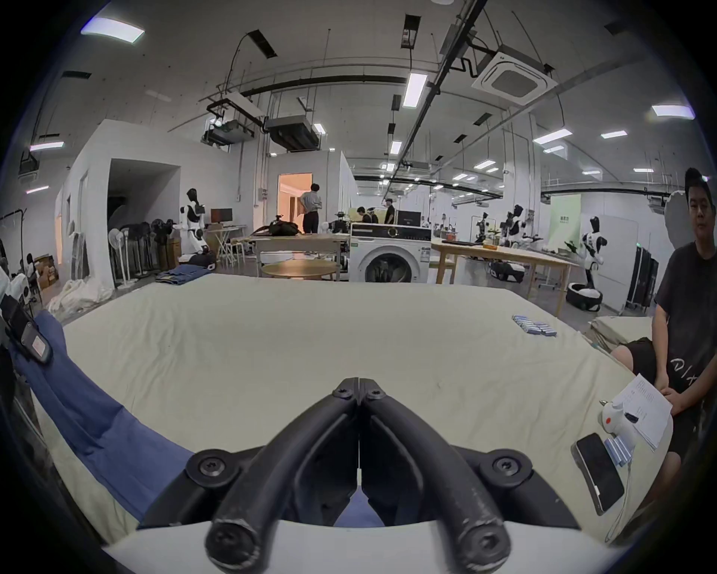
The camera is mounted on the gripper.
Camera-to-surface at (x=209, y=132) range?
369.0 cm
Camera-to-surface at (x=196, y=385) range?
29.0 cm
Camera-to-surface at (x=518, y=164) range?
447.5 cm
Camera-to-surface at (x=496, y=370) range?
37.9 cm
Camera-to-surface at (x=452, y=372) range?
38.9 cm
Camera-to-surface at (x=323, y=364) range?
40.9 cm
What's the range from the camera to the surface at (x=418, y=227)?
143.4 cm
